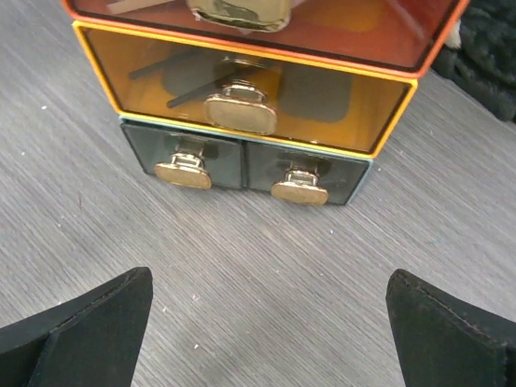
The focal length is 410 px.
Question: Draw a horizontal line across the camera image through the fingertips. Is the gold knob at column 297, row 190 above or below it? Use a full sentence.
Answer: The gold knob at column 297, row 190 appears above the fingertips in the camera image.

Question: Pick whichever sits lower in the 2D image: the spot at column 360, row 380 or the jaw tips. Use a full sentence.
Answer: In the 2D image, the spot at column 360, row 380 appears lower than the jaw tips.

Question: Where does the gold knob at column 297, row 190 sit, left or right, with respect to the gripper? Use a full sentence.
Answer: Compared with the jaws, the gold knob at column 297, row 190 is off to the right.

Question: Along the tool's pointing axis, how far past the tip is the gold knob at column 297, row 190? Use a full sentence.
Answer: Projected onto the approach axis, the distance from the fingertips to the gold knob at column 297, row 190 comes to 11.4 centimeters.

